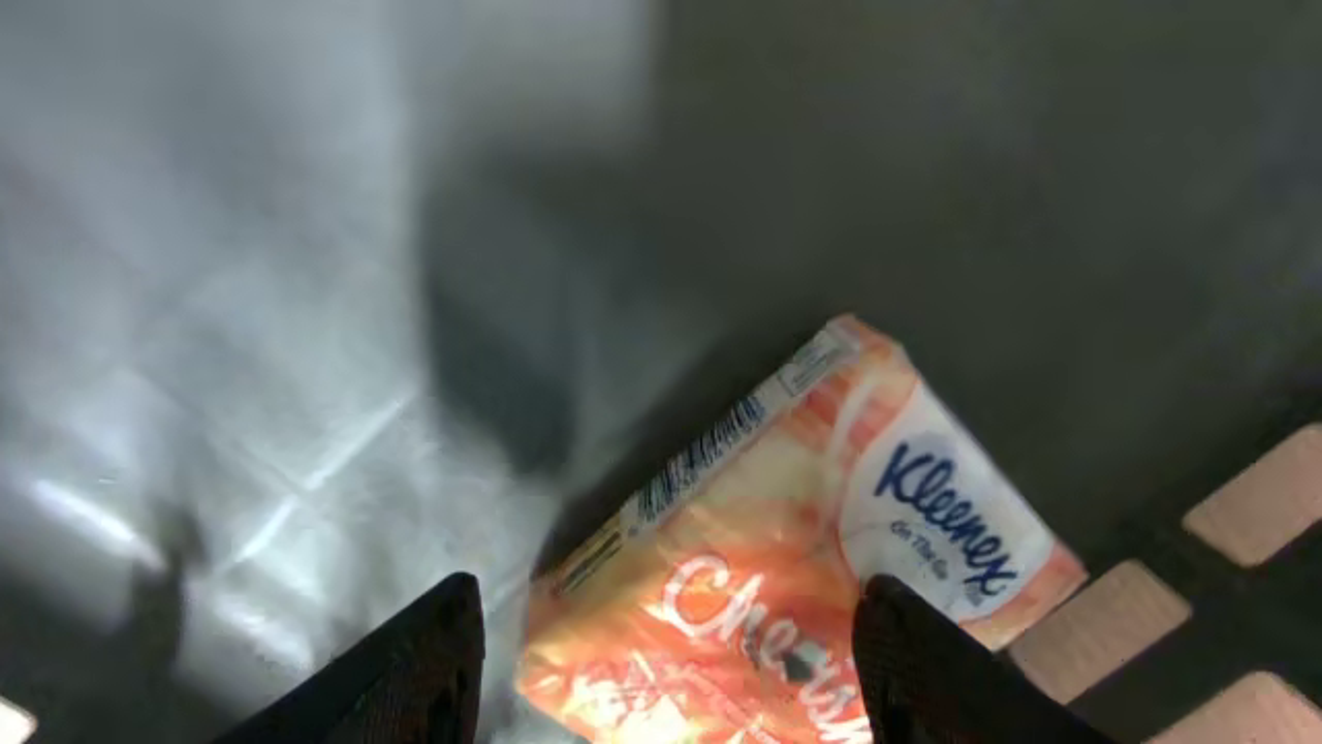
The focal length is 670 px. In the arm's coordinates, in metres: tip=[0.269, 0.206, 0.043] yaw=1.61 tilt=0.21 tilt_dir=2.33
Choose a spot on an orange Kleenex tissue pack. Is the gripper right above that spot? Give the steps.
Orange Kleenex tissue pack: pixel (804, 548)
Spot straight below the gripper: (656, 600)
Gap right in the image ≈ 0.021 m
Gap up in the image ≈ 0.008 m
Image right, in the arm's axes = (cos(yaw), sin(yaw)) = (cos(1.61), sin(1.61)) = (-0.039, 0.999)
Image up, in the arm's axes = (-sin(yaw), cos(yaw)) = (-0.999, -0.039)
Move = gap right · image right + gap up · image up = 0.021 · (-0.039, 0.999) + 0.008 · (-0.999, -0.039) = (-0.009, 0.021) m
Goal = tip + move = (0.269, 0.206) + (-0.009, 0.021) = (0.260, 0.227) m
Distance to move = √((-0.009)² + 0.021²) = 0.023 m
Lined up (within 0.02 m)? 0.023 ≥ 0.02, so no
